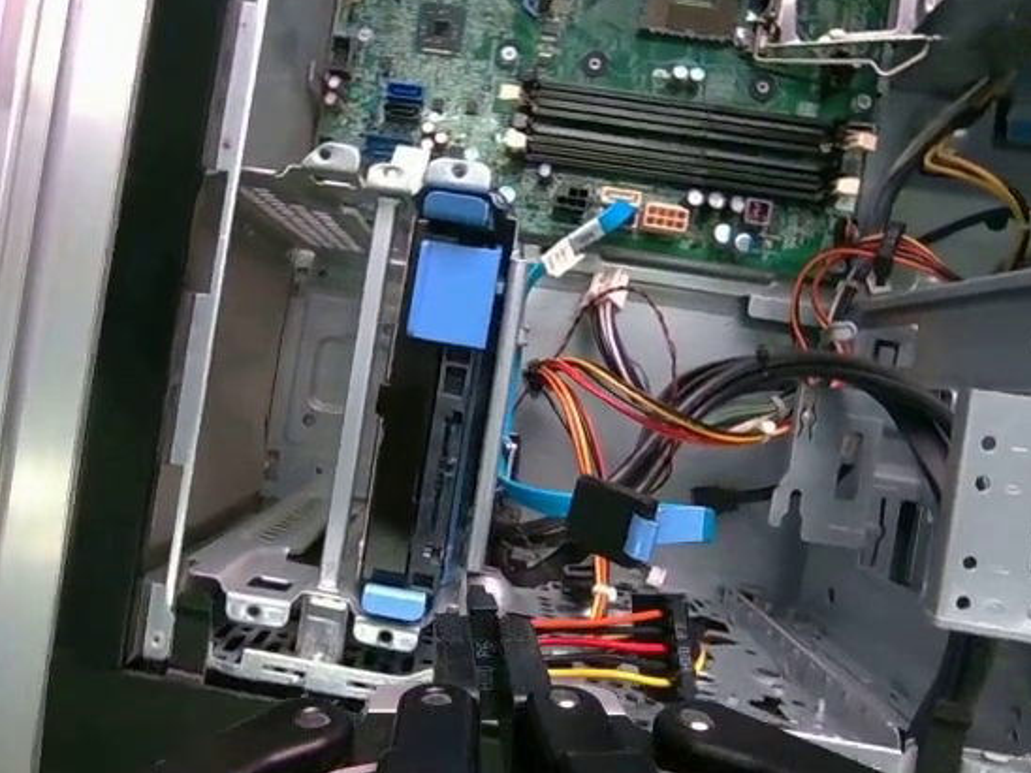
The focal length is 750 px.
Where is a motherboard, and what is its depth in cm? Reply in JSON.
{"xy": [559, 44], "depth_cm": 33.5}
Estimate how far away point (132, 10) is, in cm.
36.6
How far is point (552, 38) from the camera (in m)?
0.335
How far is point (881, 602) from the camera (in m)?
0.267
